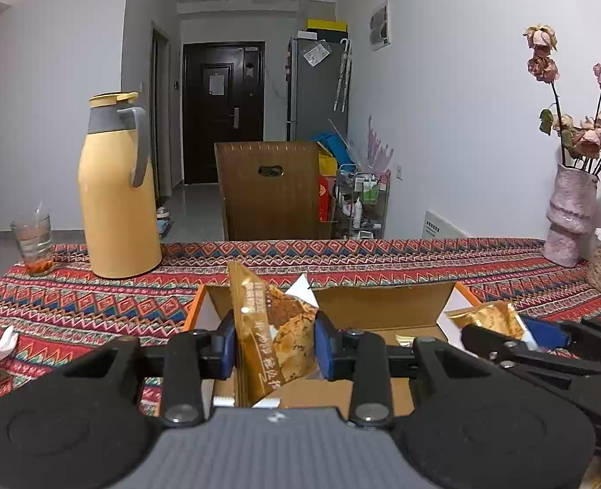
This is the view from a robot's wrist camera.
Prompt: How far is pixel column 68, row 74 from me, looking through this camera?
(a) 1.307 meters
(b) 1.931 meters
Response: b

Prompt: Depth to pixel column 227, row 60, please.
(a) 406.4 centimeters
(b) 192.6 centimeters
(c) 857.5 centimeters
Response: a

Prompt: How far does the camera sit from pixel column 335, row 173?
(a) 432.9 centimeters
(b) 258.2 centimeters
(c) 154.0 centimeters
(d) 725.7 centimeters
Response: b

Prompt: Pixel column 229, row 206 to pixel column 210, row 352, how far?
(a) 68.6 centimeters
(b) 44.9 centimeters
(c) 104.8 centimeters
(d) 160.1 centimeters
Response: c

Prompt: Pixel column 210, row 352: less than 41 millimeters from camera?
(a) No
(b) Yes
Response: a

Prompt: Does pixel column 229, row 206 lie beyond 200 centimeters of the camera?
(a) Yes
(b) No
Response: b

